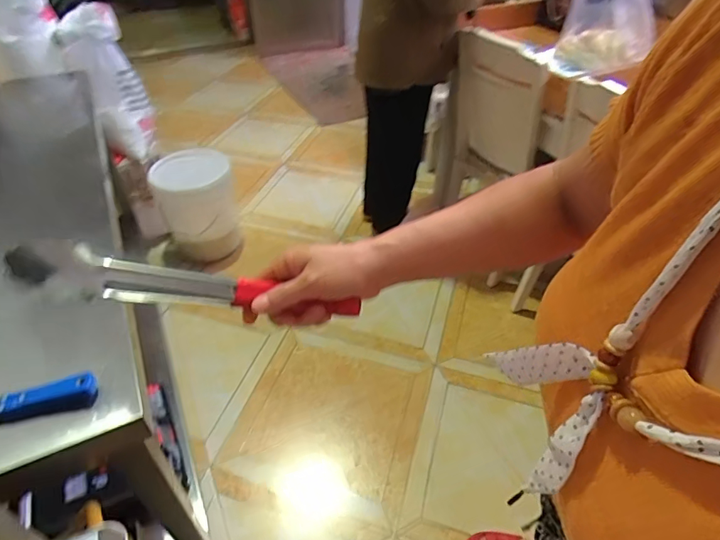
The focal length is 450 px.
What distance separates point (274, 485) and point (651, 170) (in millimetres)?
1278

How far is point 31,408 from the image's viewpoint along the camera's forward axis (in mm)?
578

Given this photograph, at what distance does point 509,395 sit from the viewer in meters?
1.452

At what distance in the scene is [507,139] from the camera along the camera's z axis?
5.113ft

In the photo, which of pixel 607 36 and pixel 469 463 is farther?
pixel 607 36

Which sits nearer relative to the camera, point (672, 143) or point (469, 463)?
point (672, 143)

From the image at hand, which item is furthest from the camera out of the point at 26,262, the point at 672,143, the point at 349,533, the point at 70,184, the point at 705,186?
the point at 70,184

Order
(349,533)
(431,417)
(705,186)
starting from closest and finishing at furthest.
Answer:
(705,186) → (349,533) → (431,417)

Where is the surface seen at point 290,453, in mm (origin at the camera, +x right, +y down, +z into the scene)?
(-205, 543, 1342)

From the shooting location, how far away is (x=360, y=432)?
4.588ft

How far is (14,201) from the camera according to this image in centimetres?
165.3

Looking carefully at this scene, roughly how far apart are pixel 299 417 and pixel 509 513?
2.131ft

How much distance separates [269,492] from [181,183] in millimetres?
1252

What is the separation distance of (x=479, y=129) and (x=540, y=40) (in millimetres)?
511

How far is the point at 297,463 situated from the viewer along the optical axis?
4.335ft

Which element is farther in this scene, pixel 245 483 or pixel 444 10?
pixel 444 10

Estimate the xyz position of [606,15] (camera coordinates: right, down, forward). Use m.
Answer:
(0.830, -0.859, 1.514)

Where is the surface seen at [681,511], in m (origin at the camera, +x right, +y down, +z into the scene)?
(0.140, 0.105, 0.199)

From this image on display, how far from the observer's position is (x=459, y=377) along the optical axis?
60.01 inches

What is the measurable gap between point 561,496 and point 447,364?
4.326ft

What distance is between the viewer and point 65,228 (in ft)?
6.049

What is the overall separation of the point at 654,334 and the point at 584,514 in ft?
0.359

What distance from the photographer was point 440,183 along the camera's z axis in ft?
6.895
